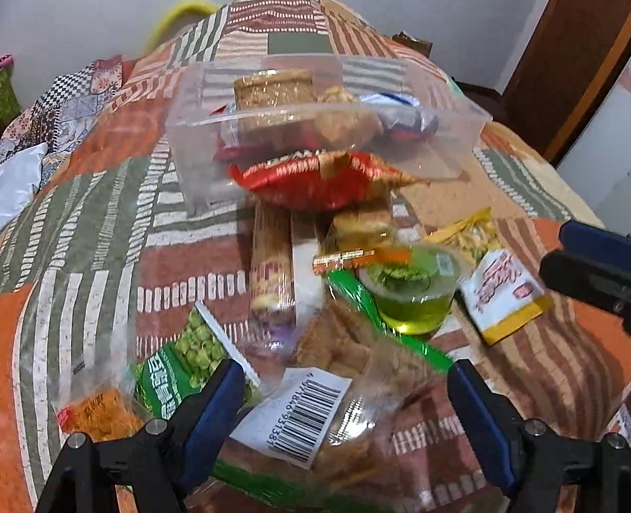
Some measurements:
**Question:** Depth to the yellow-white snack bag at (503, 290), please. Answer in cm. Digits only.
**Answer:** 17

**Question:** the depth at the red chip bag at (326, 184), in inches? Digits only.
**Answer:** 6

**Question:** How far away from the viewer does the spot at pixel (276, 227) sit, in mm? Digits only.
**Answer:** 187

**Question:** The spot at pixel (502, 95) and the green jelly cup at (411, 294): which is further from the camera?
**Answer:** spot at pixel (502, 95)

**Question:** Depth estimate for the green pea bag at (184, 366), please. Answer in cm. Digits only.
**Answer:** 14

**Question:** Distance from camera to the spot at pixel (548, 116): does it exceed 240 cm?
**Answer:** no

